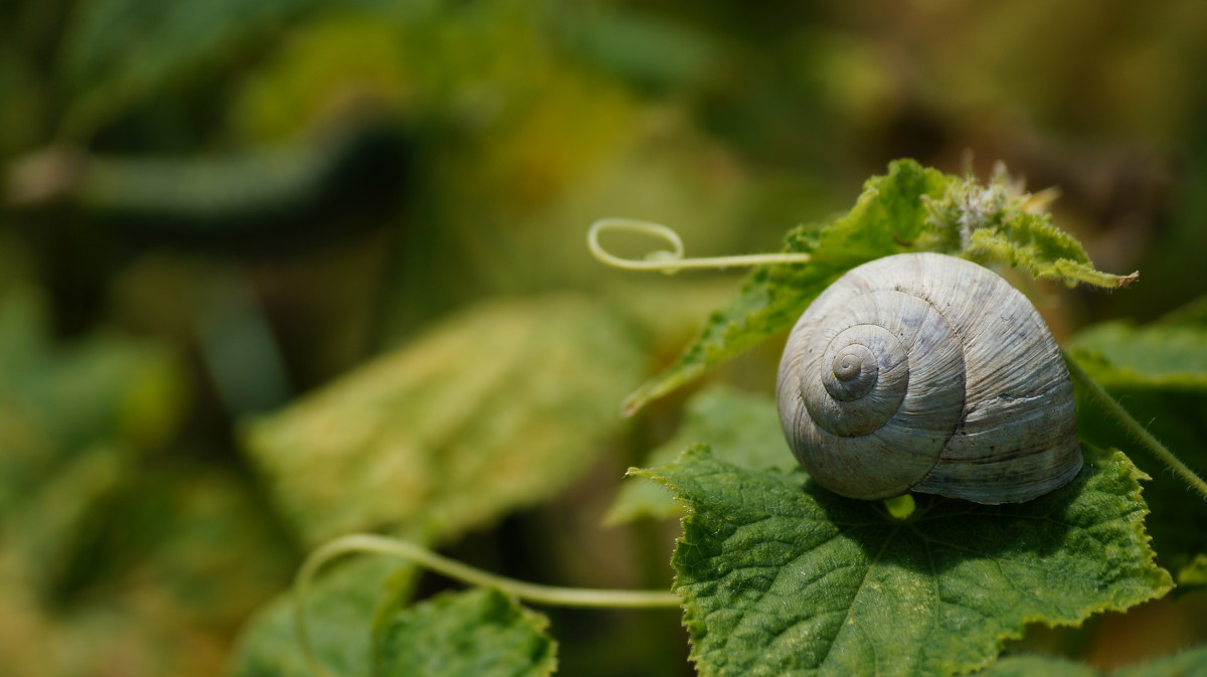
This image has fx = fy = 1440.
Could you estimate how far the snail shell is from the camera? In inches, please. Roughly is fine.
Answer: 7 inches
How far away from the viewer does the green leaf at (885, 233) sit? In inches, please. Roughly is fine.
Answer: 7 inches
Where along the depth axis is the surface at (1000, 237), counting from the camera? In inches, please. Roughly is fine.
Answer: 7 inches
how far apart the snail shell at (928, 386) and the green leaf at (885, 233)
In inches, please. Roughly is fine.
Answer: 1 inch
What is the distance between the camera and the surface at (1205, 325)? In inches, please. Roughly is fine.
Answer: 9 inches
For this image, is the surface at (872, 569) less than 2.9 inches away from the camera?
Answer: No
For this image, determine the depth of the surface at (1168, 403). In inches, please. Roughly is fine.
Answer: 8 inches
